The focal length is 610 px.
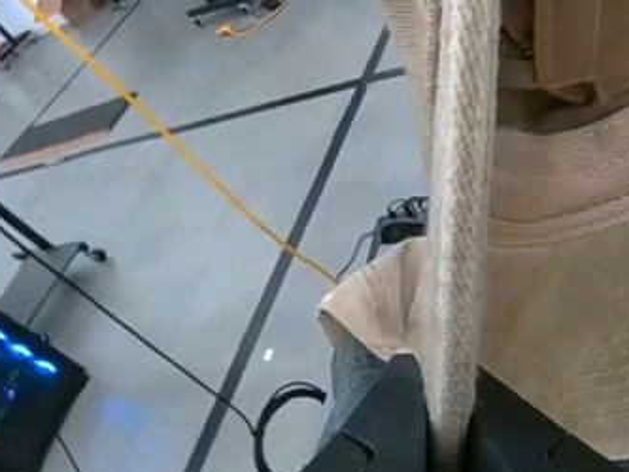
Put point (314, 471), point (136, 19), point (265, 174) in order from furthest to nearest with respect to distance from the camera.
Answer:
point (136, 19)
point (265, 174)
point (314, 471)

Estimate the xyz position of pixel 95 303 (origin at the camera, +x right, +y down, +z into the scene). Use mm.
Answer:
(-901, 282, 2613)

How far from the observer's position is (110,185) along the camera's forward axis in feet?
11.40

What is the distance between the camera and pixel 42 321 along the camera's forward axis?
9.141 ft

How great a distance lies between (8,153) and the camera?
14.940 ft

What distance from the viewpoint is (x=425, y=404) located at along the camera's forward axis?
0.08 m

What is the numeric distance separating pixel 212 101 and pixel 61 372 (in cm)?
174.9

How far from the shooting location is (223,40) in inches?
159.96

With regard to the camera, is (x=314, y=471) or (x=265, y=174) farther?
(x=265, y=174)

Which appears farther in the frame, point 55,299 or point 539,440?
point 55,299

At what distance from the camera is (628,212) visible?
133 millimetres

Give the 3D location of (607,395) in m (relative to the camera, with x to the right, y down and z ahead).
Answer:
(0.074, 0.040, 0.146)

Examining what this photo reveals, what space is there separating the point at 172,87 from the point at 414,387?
407.5cm

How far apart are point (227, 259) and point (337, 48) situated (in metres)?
1.32

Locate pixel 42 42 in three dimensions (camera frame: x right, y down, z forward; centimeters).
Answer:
(-241.1, -172.1, 578.9)

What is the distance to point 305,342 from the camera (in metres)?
1.95

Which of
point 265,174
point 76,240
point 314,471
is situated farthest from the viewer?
point 76,240

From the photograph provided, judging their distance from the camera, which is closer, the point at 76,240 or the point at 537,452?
the point at 537,452

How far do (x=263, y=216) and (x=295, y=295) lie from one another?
0.52m

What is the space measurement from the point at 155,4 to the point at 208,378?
4.14 meters

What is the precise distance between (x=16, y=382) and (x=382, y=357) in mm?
2173

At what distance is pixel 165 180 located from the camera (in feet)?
10.47

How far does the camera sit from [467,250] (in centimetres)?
7.7
